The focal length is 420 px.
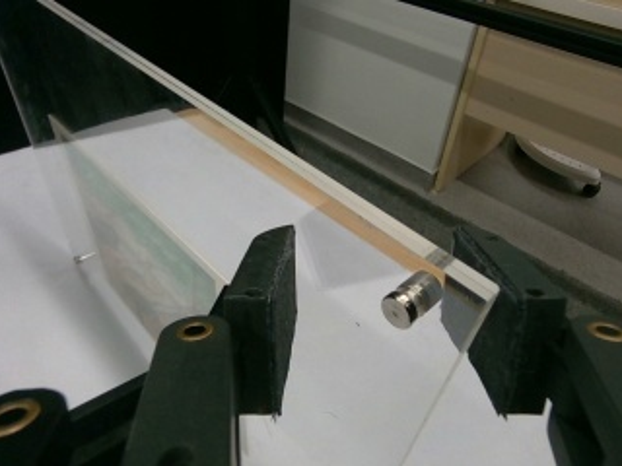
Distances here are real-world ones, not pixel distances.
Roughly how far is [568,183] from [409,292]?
1867mm

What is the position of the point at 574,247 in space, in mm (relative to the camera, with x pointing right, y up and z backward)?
(877, -49, -1346)

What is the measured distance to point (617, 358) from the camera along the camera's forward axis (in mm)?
59

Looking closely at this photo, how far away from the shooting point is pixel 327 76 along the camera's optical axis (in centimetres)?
165.1

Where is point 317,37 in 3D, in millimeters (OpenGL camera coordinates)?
(28, 738, -1593)

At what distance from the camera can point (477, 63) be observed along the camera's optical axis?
1.244m

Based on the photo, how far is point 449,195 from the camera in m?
1.542

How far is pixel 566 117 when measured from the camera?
113.3cm

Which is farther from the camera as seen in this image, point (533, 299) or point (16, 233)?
point (16, 233)

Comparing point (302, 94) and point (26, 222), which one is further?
point (302, 94)

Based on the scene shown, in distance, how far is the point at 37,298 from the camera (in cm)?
36.6

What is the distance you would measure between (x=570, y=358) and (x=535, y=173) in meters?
1.852

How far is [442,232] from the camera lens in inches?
54.55

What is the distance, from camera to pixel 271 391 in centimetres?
7.6

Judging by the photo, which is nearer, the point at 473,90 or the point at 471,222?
the point at 473,90

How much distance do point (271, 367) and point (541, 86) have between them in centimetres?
132.9

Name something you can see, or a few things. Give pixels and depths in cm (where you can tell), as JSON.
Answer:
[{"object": "silver standoff", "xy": [411, 299], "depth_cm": 8.3}, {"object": "acrylic panel", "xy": [220, 195]}]

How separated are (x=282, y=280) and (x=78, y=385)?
0.958 feet
